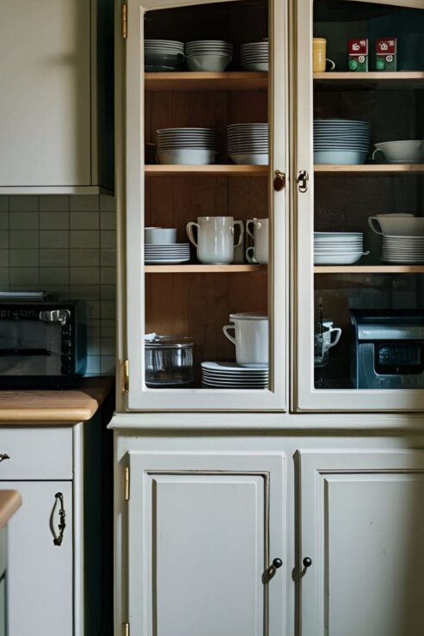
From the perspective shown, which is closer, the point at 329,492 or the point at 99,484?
the point at 329,492

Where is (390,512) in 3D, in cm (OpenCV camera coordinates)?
(46, 51, 220)

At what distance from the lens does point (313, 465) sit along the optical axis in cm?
220

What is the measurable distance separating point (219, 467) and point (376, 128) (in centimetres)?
98

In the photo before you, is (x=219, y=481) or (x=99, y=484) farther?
(x=99, y=484)

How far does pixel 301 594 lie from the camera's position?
222 centimetres

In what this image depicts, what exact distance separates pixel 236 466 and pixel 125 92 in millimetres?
1017

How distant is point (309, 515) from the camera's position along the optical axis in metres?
2.21

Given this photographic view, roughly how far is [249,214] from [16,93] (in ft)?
2.41

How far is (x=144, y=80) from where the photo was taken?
87.0 inches

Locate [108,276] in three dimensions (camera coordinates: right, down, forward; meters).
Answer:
(-0.33, -0.13, 2.72)

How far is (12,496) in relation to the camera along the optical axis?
4.74 feet

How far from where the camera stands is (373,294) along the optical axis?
2229mm

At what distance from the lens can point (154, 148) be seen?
2255 millimetres

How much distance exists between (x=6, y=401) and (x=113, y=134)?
872 mm

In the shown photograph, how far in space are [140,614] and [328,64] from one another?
152 cm

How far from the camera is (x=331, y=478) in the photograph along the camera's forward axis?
2.20 metres

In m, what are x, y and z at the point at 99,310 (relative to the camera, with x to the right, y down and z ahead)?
(-0.36, -0.03, 2.72)

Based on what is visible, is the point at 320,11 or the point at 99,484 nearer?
the point at 320,11

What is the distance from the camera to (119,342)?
225 centimetres

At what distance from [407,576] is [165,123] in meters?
1.35
